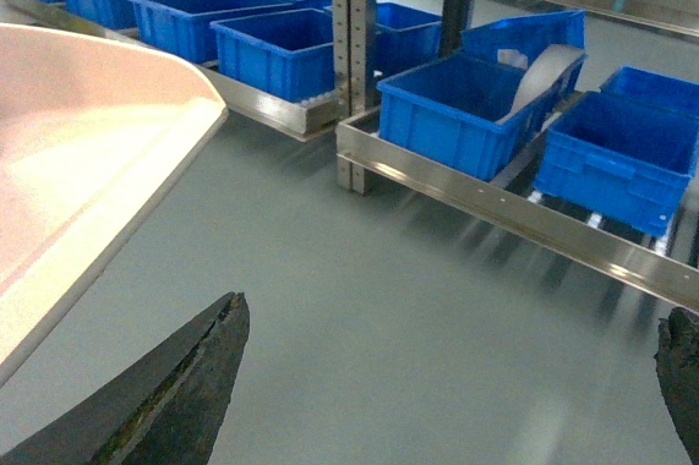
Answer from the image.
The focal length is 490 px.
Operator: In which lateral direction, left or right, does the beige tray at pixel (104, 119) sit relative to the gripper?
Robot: Left.
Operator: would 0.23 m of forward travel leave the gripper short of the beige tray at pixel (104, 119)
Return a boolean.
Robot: False
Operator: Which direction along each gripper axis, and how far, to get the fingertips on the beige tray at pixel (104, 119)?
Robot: 0.180 m left / 0.039 m down / 0.180 m forward.
